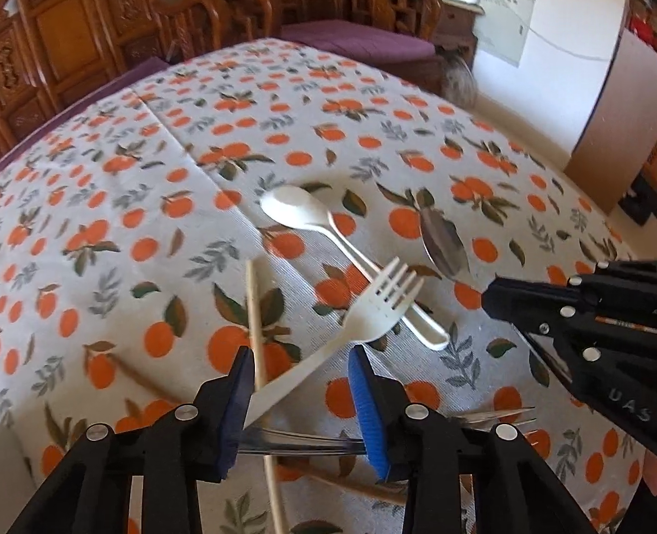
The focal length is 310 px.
Is the point at (79,202) less than 13 centimeters out from the lens? (yes/no) No
From this vantage point, how far off is the point at (120,244)? Measure in cm. Tell me briefly. About 18.6 centimeters.
For the point at (327,18) and the point at (284,190), how much farther from the camera is the first? Measure in cm. Tell me briefly. Close to 85.0 centimeters.
What's the depth to the point at (150,393)? Measure in cm. Tell me briefly. About 13.2 centimeters from the camera.
how far away is the point at (396,125) from the camera in this shot
Measure in cm. Tell me briefly. 28.0 centimeters or so.
From where this photo was taken, how far away is the point at (185,318)? Measure in cm. Tell me briefly. 15.7 centimeters or so.
